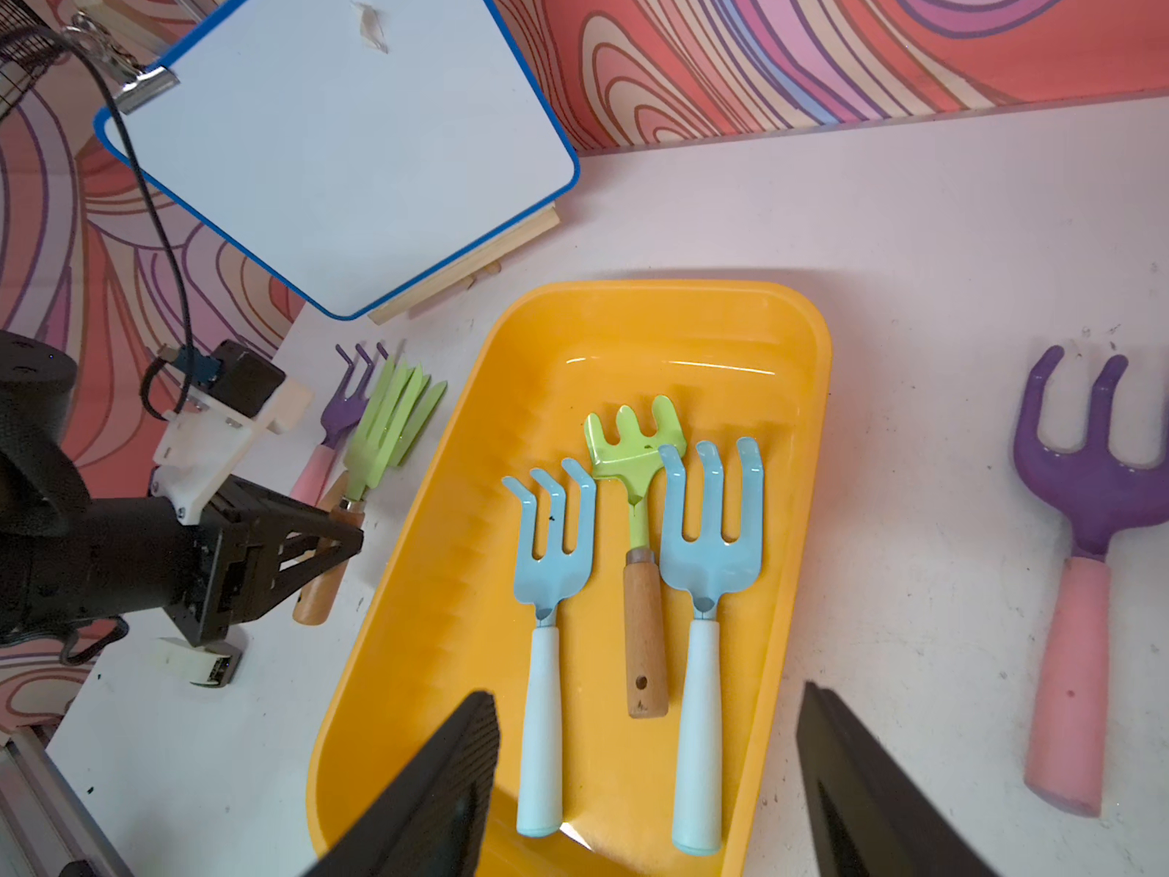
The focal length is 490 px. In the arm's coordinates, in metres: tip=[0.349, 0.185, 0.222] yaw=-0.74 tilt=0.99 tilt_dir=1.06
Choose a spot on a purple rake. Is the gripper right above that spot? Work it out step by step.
Purple rake: at (1095, 470)
Spot straight below the gripper: (768, 718)
Offset right in the picture ≈ 0.175 m
Offset up in the picture ≈ 0.110 m
Picture right, in the arm's axes = (cos(yaw), sin(yaw)) = (cos(-0.74), sin(-0.74)) = (0.738, -0.674)
Picture up, in the arm's axes = (-sin(yaw), cos(yaw)) = (0.674, 0.738)
Move = offset right × picture right + offset up × picture up = 0.175 × (0.738, -0.674) + 0.110 × (0.674, 0.738) = (0.203, -0.037) m
New position = tip + move = (0.349, 0.185) + (0.203, -0.037) = (0.552, 0.148) m
Distance to move = √(0.203² + (-0.037)²) = 0.206 m
Lined up (within 0.02 m)? 0.206 ≥ 0.02, so no
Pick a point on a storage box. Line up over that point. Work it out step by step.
Storage box: at (660, 324)
Spot straight below the gripper: (768, 718)
Offset right in the picture ≈ -0.061 m
Offset up in the picture ≈ 0.241 m
Picture right, in the arm's axes = (cos(yaw), sin(yaw)) = (cos(-0.74), sin(-0.74)) = (0.738, -0.674)
Picture up, in the arm's axes = (-sin(yaw), cos(yaw)) = (0.674, 0.738)
Move = offset right × picture right + offset up × picture up = -0.061 × (0.738, -0.674) + 0.241 × (0.674, 0.738) = (0.117, 0.219) m
New position = tip + move = (0.349, 0.185) + (0.117, 0.219) = (0.466, 0.404) m
Distance to move = √(0.117² + 0.219²) = 0.248 m
Already lined up (within 0.02 m)? 0.248 ≥ 0.02, so no
